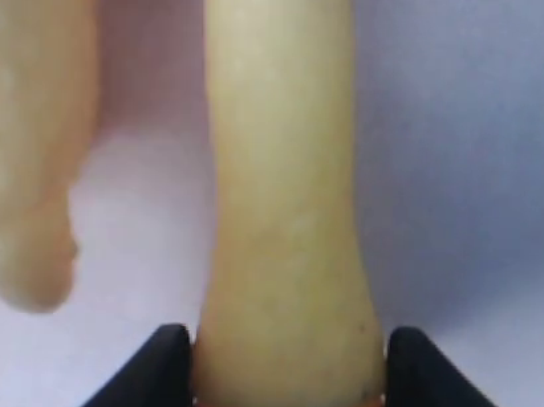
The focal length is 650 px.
Measure how far the small rubber chicken at (280, 175) and the point at (408, 80) are from each other. [inches] Reply in plain English.
Answer:
Measured point to point, the small rubber chicken at (280, 175) and the point at (408, 80) are 2 inches apart.
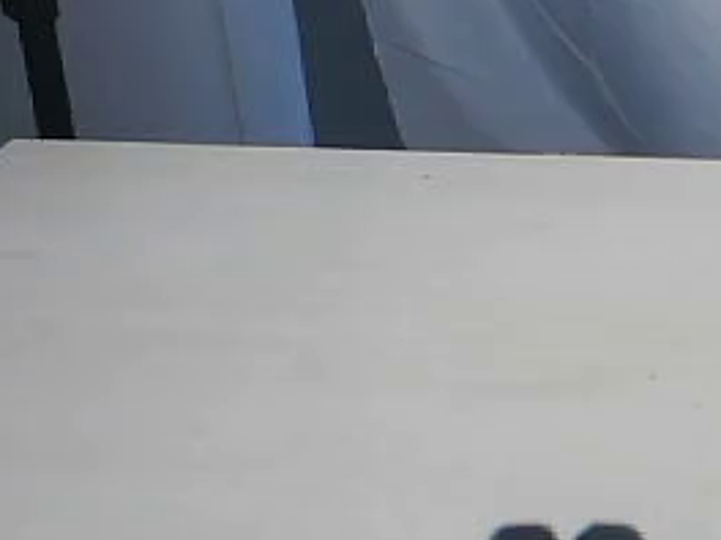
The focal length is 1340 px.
Measure how far the point at (411, 17) and the point at (430, 45) are from each other. [inches] Reply in plain English.
Answer:
Measured point to point, the point at (411, 17) and the point at (430, 45) are 1 inch apart.
